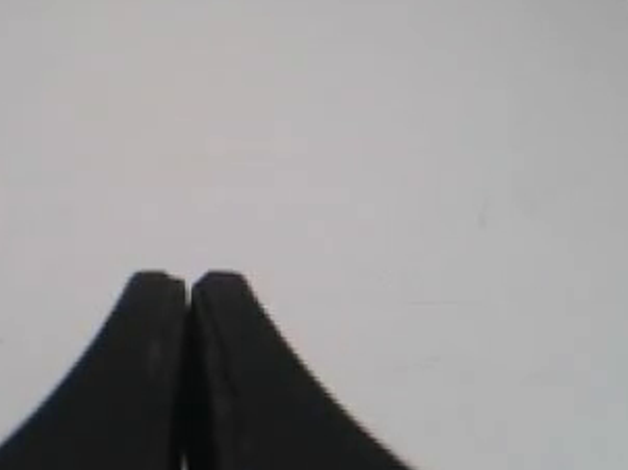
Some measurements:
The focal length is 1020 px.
> From where this photo was taken, how far away is point (296, 464)?
about 0.078m
> Taking point (456, 348) as the closer one, how much farther is point (533, 102)?
about 0.133m
> Would you say point (512, 121) sits under 0.2m away from the camera? Answer yes or no.
no
> Give me the depth of point (448, 221).
about 0.437m
> What depth does the camera see point (161, 433) at?
about 0.082m
> depth from camera for point (248, 364)
about 0.094m
